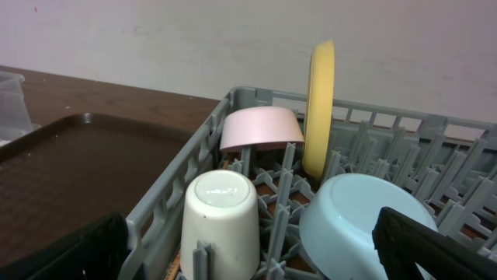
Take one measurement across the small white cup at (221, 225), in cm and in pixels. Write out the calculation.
Physical size ≈ 6.0 cm
Edge pixels: (182, 225), (258, 225)
Apparent size = 258 - 182 = 76 px
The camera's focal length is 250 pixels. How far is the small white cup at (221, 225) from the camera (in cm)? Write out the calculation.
Distance from the camera = focal length * physical size / apparent size = 250 * 6.0 / 76 = 19.7 cm
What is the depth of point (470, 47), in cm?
47.4
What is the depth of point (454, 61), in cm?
48.9
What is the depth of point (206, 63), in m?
0.596
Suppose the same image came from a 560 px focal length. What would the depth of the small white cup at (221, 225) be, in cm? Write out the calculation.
Distance from the camera = focal length * physical size / apparent size = 560 * 6.0 / 76 = 44.2 cm
